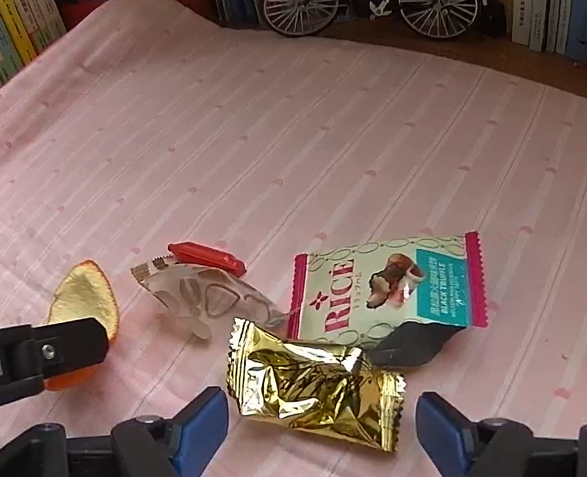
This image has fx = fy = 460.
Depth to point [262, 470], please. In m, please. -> Approximately 0.164 m
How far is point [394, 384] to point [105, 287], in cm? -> Approximately 13.8 cm
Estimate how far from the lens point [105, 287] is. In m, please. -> Approximately 0.208 m
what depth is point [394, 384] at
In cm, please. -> Approximately 16.5 cm
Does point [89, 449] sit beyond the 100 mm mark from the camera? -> No
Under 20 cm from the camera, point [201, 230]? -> No
